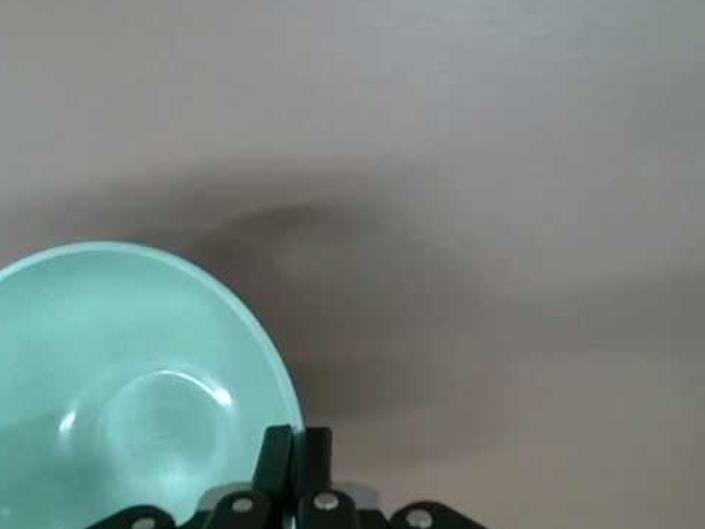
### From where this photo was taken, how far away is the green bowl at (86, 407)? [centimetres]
The depth is 21.1 centimetres.

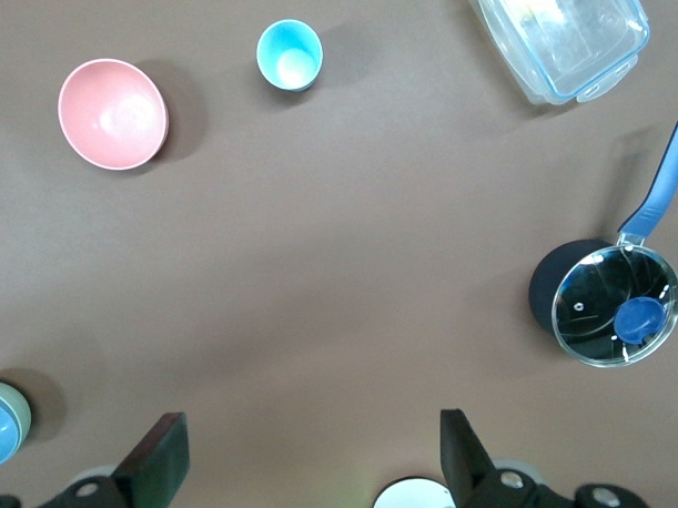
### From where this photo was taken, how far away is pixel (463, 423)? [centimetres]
The depth is 13.5 centimetres.

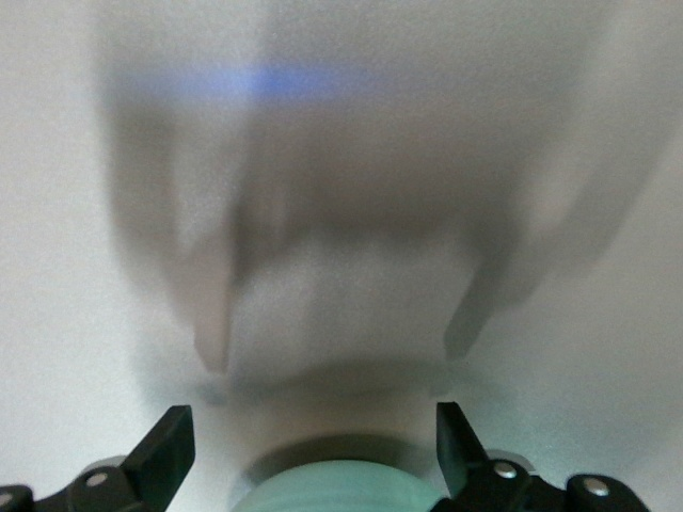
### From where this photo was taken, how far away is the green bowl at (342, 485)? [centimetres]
The depth is 16.0 centimetres.

